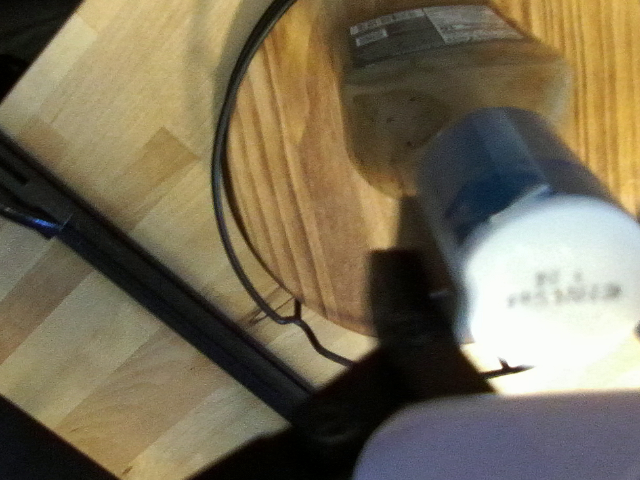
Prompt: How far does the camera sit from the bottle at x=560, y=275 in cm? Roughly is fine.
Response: Approx. 14 cm.

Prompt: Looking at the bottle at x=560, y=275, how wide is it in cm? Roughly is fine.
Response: Approx. 6 cm.

